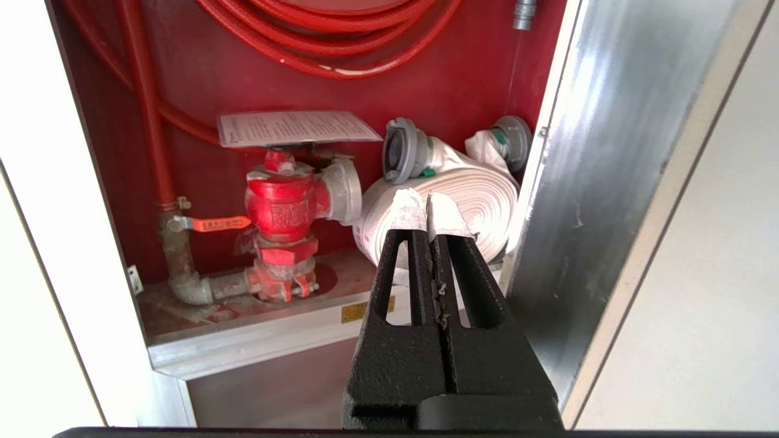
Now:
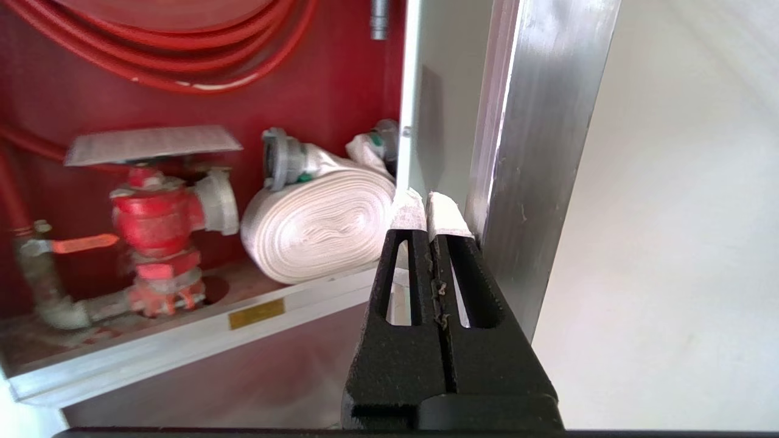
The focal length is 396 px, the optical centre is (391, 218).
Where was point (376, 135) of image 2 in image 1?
[500, 132]
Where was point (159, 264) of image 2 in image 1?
[282, 250]
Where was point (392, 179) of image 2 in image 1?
[513, 180]
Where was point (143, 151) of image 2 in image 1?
[288, 135]
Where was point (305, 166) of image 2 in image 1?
[430, 161]
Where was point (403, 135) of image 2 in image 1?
[538, 135]
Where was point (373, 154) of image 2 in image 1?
[496, 153]
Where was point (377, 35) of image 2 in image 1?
[520, 25]
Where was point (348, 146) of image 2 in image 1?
[467, 142]
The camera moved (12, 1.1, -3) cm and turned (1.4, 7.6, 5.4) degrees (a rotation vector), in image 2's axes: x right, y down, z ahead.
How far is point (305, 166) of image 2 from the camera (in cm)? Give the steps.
In image 1: (430, 161)
Lens distortion: small
Without the rotation = (430, 161) rotated by (-1.4, -7.6, -5.4) degrees = (372, 170)
Parallax in x = 372 - 305 = 67 px
Pixels from centre = 372 - 391 = -19 px
Depth = (focal length * move right - pixels from centre * move ahead) / parallax = (396 * 12 - (-19) * (-3)) / 67 = (4752 - 57) / 67 = 4695 / 67 = 70.1 cm
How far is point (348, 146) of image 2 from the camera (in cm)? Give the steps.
In image 1: (467, 142)
Lens distortion: small
Without the rotation = (467, 142) rotated by (-1.4, -7.6, -5.4) degrees = (407, 149)
Parallax in x = 407 - 348 = 59 px
Pixels from centre = 407 - 391 = 16 px
Depth = (focal length * move right - pixels from centre * move ahead) / parallax = (396 * 12 - 16 * (-3)) / 59 = (4752 - (-48)) / 59 = 4800 / 59 = 81.4 cm
